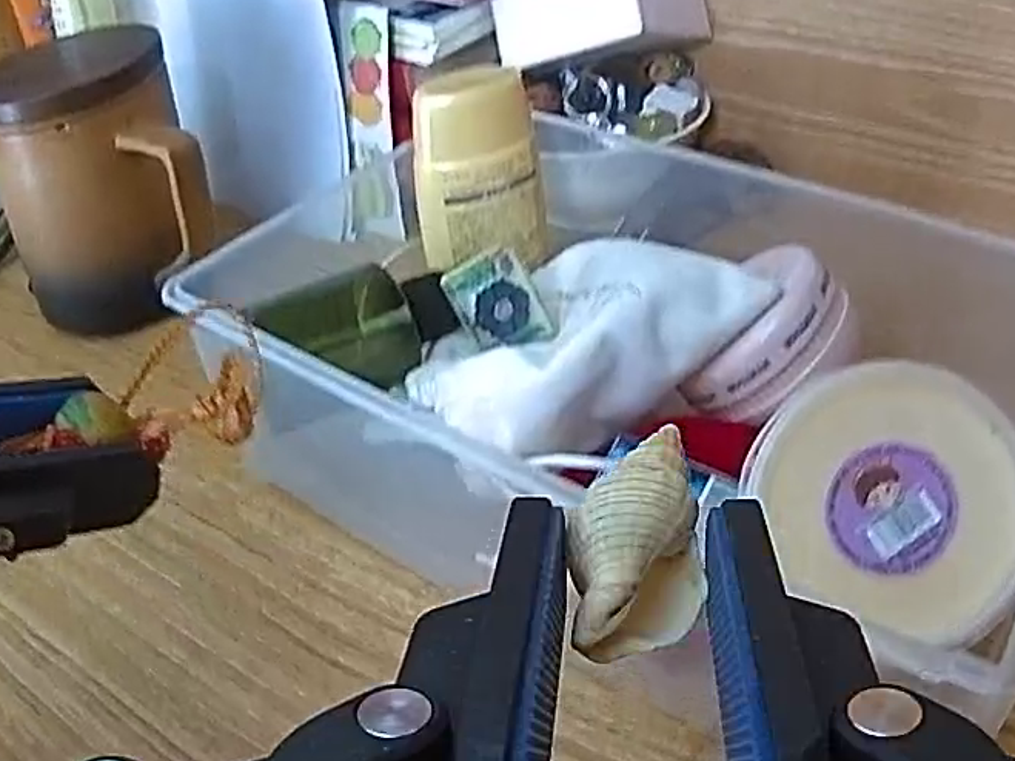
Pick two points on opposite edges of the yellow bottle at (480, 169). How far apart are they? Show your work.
Real span ≈ 4.3 cm
Edges: (415, 176), (536, 164)
Apparent span = √((536 - 415)² + (176 - 164)²) = 122 px
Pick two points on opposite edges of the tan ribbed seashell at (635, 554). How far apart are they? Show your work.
Real span ≈ 2.8 cm
Edges: (629, 454), (641, 653)
Apparent span = √((641 - 629)² + (653 - 454)²) = 199 px
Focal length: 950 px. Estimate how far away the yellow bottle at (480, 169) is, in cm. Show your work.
Depth = focal length · real span / apparent span = 950 · 4.3 / 122 = 33.5 cm
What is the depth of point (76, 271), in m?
0.352
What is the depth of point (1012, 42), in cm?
37.9
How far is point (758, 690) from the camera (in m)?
0.083
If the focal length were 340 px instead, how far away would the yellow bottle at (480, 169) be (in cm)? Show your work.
Depth = focal length · real span / apparent span = 340 · 4.3 / 122 = 12.0 cm
